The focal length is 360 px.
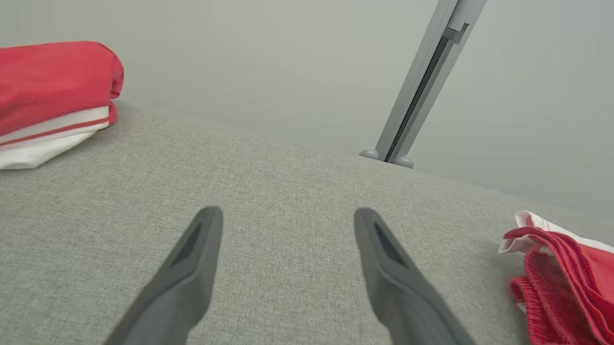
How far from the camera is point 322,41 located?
612mm

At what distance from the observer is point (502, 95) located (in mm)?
663

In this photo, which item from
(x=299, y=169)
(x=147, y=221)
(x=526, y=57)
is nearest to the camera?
(x=147, y=221)

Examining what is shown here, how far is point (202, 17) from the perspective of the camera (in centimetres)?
59.5

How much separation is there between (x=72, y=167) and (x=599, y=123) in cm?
85.6

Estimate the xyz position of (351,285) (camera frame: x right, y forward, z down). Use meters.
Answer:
(0.029, 0.227, 0.074)

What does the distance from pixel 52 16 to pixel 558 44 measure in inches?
34.05

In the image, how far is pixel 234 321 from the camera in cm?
18.5

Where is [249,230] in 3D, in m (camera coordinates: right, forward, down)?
(-0.040, 0.246, 0.041)

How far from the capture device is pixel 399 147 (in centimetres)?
73.2

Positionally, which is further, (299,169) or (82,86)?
(299,169)

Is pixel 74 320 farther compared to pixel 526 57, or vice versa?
pixel 526 57

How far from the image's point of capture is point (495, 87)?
0.655 metres

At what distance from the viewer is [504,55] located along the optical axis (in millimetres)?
627

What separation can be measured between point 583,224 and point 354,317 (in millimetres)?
365

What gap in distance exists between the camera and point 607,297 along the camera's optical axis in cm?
21.5

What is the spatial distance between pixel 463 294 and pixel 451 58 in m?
0.504

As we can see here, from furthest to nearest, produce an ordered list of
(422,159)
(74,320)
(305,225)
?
(422,159) > (305,225) > (74,320)

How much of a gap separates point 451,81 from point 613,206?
1.659ft

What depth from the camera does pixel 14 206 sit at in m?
0.216

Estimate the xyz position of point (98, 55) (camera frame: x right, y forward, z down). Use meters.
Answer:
(-0.184, 0.311, -0.104)

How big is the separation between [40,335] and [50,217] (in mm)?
85
